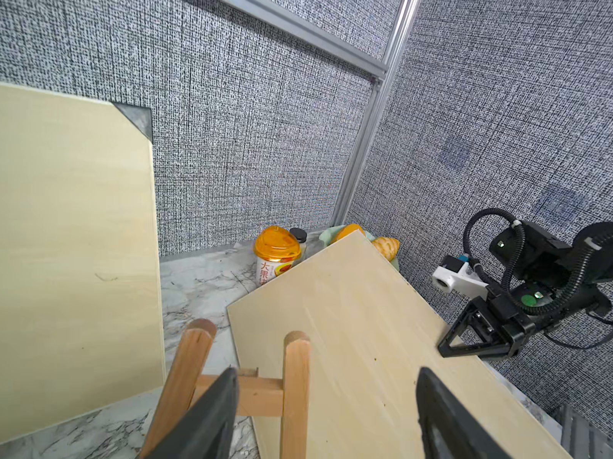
Measured from the camera, the farther of the spot at pixel (432, 57) and the spot at pixel (248, 15) is the spot at pixel (432, 57).
The camera is separated from the spot at pixel (508, 397) by 0.282 meters.
Looking through the camera, the spot at pixel (376, 33) is about 0.624 meters away.
